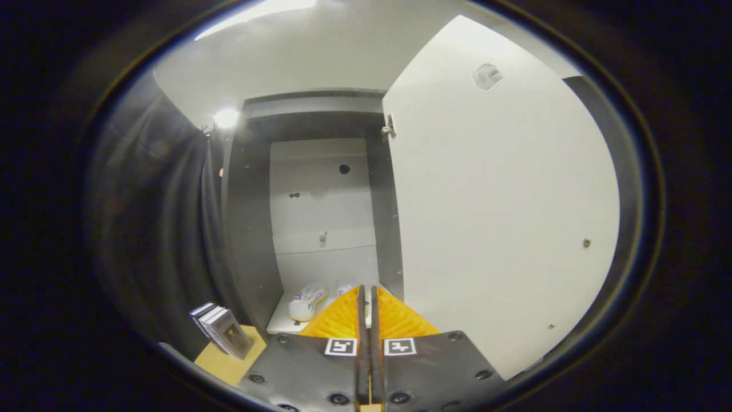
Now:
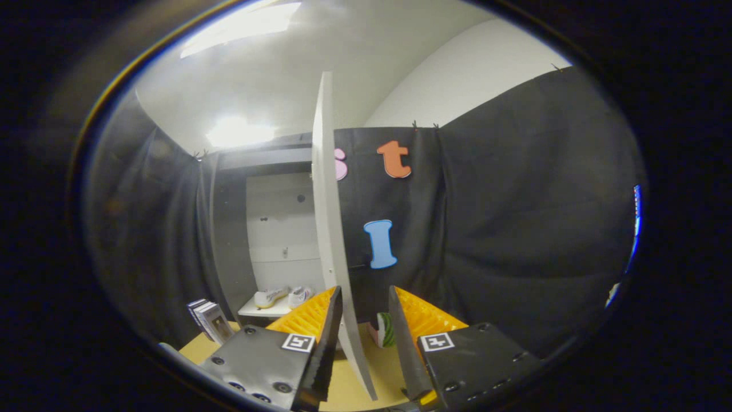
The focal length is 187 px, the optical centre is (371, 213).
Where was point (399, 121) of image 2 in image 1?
hidden
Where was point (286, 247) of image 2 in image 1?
[324, 232]
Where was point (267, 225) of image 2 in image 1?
[299, 203]
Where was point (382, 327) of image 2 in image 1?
hidden
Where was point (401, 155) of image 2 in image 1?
hidden
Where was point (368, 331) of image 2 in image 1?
hidden
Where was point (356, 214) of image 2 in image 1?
hidden
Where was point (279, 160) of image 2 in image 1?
[336, 108]
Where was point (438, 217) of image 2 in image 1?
hidden
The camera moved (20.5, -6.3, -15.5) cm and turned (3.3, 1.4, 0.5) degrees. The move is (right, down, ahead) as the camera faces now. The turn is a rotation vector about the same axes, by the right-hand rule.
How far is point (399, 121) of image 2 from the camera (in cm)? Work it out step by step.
Same point in image 1: hidden, so can't triangulate
Depth by eye ~ 175.3 cm
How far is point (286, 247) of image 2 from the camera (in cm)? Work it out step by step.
Same point in image 1: (324, 232)
Lens distortion: too large to triangulate
Depth by eye ~ 75.5 cm
